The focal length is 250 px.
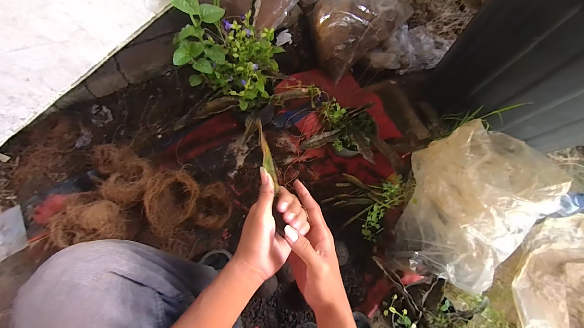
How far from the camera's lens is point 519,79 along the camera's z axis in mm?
483

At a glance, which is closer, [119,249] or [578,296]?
[119,249]

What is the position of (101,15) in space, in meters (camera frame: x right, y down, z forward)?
(-0.340, -0.266, 0.443)

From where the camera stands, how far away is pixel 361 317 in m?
0.604

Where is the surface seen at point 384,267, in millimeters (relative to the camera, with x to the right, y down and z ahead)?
(206, 232, 553)

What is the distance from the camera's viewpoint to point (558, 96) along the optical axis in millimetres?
453

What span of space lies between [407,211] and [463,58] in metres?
0.398

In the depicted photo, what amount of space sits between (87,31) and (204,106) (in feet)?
0.846

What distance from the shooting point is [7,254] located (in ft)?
2.072

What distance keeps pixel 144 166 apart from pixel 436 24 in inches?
43.35

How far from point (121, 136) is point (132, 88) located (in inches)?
6.61

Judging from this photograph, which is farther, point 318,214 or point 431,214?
point 431,214

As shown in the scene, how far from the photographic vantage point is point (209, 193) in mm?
627

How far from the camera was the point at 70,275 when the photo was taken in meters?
0.256

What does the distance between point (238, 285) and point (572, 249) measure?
3.106ft

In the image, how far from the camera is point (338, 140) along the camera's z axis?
0.653 metres

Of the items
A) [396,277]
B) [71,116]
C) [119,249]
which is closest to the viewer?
[119,249]

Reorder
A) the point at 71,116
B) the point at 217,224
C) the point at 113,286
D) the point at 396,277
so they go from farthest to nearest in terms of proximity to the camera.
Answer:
the point at 71,116
the point at 217,224
the point at 396,277
the point at 113,286

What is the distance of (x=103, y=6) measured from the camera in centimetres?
43.3

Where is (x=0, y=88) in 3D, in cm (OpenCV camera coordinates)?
(-51.9, -13.4, 44.0)

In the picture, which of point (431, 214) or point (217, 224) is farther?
point (217, 224)

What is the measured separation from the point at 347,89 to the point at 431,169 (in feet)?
1.295

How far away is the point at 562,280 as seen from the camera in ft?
2.069
